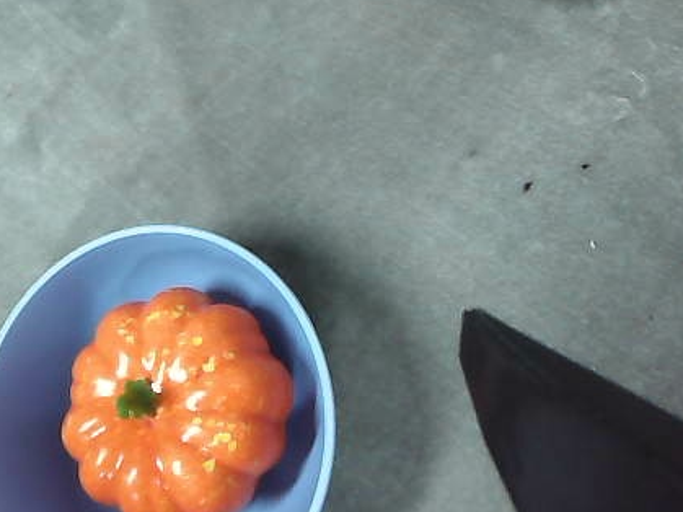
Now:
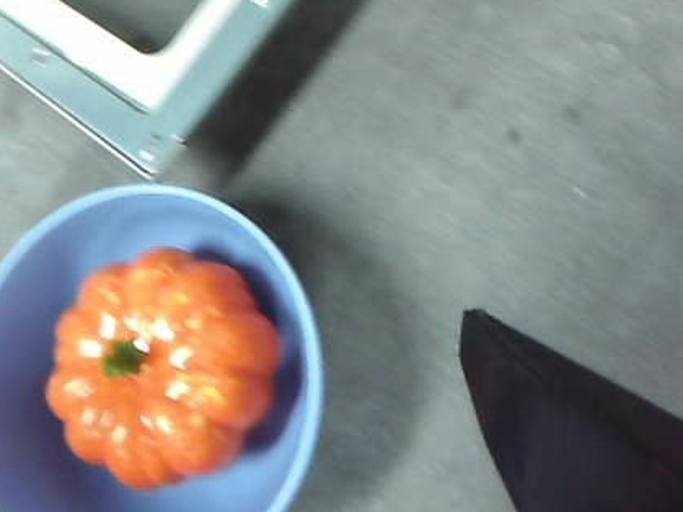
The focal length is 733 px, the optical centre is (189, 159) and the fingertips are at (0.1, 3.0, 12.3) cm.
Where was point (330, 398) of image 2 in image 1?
[343, 446]
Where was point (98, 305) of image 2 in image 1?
[115, 345]
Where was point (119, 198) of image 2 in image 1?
[137, 237]
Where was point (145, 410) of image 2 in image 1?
[160, 453]
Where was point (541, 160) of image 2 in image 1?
[555, 212]
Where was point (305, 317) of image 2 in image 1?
[318, 362]
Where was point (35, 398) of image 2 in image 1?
[50, 437]
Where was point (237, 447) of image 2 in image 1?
[249, 494]
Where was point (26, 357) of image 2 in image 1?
[42, 395]
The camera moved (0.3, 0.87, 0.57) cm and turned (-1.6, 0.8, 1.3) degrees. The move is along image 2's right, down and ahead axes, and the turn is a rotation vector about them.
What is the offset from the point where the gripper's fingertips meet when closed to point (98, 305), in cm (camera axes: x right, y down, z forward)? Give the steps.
Match in image 1: (115, 345)
Lens distortion: small
Corrected for the turn = (115, 345) rotated by (1.6, -0.8, -1.3) degrees = (109, 325)
Disparity in y = 325 - 305 = 20 px
Pixels from centre = 325 - 159 = 166 px
Depth = (focal length * move down - pixels from centre * move ahead) / disparity = (733 * 0.87 - 166 * 0.57) / 20 = (637.71 - 94.62) / 20 = 543.09 / 20 = 27.2 cm
Right of the camera = (x - centre x) * depth / focal length = (98 - 189) * 27.2 / 733 = -3.4 cm
Down from the camera = (y - centre y) * depth / focal length = (305 - 159) * 27.2 / 733 = 5.4 cm
Offset = (right, down, depth) - fingertips = (-3.4, 5.4, 27.2) - (0.1, 3.0, 12.3) = (-3.5, 2.4, 14.9) cm
Between the fingers? no
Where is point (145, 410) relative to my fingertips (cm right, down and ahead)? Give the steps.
Match in image 1: (160, 453)
Lens distortion: small
Corrected for the turn = (160, 453) rotated by (1.6, -0.8, -1.3) degrees = (156, 430)
Disparity in y = 430 - 410 = 20 px
Pixels from centre = 430 - 159 = 271 px
Depth = (focal length * move down - pixels from centre * move ahead) / disparity = (733 * 0.87 - 271 * 0.57) / 20 = (637.71 - 154.47) / 20 = 483.24 / 20 = 24.2 cm
Right of the camera = (x - centre x) * depth / focal length = (145 - 189) * 24.2 / 733 = -1.5 cm
Down from the camera = (y - centre y) * depth / focal length = (410 - 159) * 24.2 / 733 = 8.3 cm
Offset = (right, down, depth) - fingertips = (-1.5, 8.3, 24.2) - (0.1, 3.0, 12.3) = (-1.6, 5.3, 11.9) cm
Between the fingers? no
